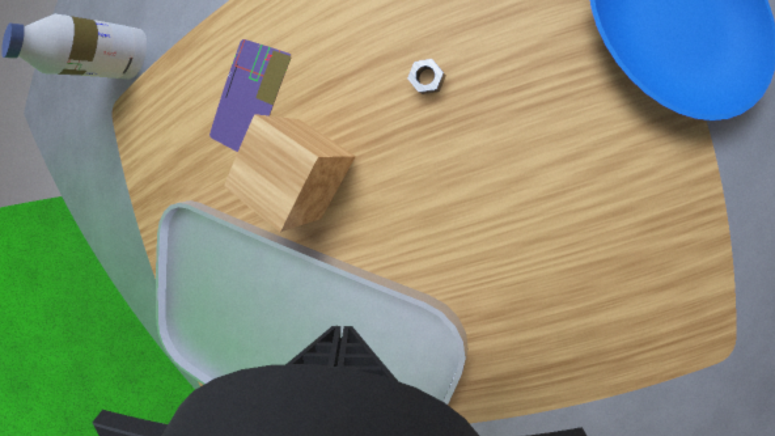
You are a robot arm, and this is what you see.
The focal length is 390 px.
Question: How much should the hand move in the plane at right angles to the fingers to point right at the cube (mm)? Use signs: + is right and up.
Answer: [-41, 38]

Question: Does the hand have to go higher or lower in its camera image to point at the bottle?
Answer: up

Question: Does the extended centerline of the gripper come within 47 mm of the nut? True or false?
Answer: False.

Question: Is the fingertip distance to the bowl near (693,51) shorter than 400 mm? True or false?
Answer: True.

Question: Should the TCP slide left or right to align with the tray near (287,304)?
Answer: left

